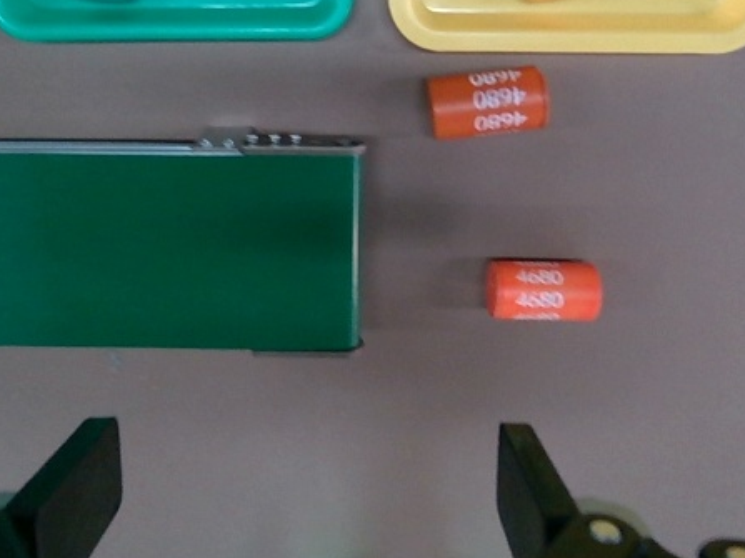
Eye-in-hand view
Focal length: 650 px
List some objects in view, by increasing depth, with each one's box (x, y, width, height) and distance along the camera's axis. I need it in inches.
orange cylinder: [427, 67, 123, 73]; 17.6 in
orange cylinder: [487, 260, 116, 61]; 19.6 in

